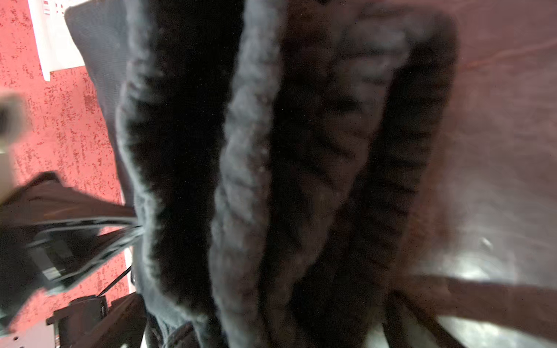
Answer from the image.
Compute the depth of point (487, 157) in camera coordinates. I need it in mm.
The z-distance from the camera to point (487, 157) is 71 mm.
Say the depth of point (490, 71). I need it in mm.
The camera is separated from point (490, 71) by 68 mm.
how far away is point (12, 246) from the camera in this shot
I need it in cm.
Point (12, 246) has a depth from the camera of 14.5 cm.
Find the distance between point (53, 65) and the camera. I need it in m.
The z-distance from the camera to point (53, 65) is 0.342 m.
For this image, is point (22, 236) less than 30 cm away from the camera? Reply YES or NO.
YES
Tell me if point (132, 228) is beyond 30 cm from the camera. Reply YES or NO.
NO
